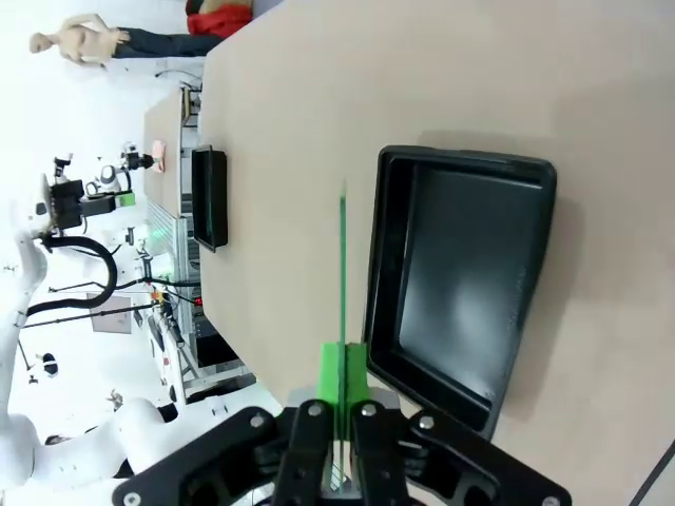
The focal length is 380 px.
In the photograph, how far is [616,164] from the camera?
0.167 metres

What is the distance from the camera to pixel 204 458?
83mm

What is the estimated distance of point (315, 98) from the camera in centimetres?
38.6

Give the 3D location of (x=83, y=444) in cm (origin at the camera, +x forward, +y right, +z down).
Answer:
(59.0, -52.9, 37.3)

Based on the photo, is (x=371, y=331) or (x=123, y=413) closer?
(x=371, y=331)

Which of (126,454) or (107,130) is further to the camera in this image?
(107,130)

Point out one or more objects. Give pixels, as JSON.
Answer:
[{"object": "BCB", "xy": [343, 286]}]

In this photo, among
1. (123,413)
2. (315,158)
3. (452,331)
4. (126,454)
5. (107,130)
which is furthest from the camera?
(107,130)

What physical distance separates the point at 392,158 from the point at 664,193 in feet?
0.616

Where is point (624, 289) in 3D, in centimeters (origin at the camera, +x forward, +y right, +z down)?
(17.0, 15.8, 1.5)

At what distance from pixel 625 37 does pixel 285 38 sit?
400 mm

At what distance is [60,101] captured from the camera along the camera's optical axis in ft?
7.360

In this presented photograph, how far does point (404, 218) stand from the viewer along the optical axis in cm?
29.6

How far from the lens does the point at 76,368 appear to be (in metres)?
2.581

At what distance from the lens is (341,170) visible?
36.6 cm

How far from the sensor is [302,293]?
0.454m

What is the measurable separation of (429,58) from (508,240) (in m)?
0.153

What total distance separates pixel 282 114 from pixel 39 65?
3.112m
